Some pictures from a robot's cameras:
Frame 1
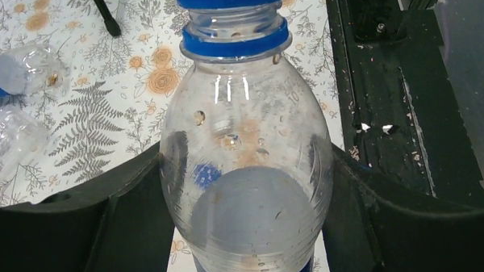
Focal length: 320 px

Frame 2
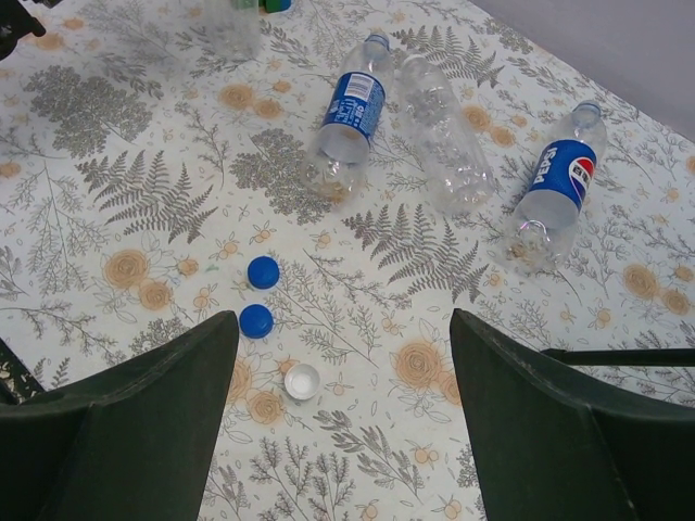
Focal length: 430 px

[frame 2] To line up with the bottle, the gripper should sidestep right.
